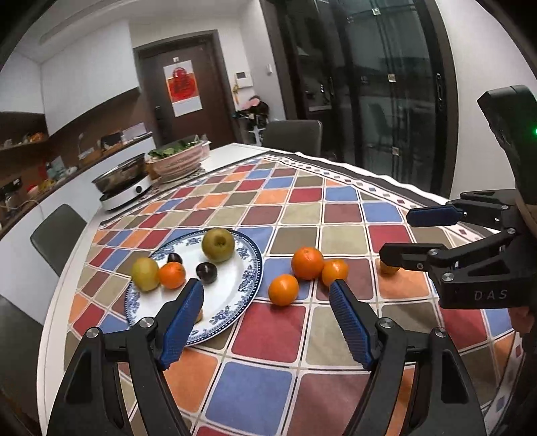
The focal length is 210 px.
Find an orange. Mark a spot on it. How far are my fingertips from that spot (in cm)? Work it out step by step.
Where the fingertips would meet: pixel (266, 282), depth ≈ 13.1 cm
Orange: pixel (306, 262), depth ≈ 22.7 cm
Forward = object depth − fingertip depth = 22.7 − 13.1 = 9.6 cm
Right of the fingertips ≈ 4.5 cm
Down from the fingertips ≈ 0.4 cm
Distance = √(forward² + right² + down²) = √(9.6² + 4.5² + 0.4²) = 10.6 cm
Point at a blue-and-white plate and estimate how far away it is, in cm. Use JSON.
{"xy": [228, 297], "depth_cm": 23.5}
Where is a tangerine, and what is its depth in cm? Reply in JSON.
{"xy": [336, 268], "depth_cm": 21.4}
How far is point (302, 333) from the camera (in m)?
0.184
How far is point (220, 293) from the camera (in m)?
0.243
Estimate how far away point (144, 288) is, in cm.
24.7
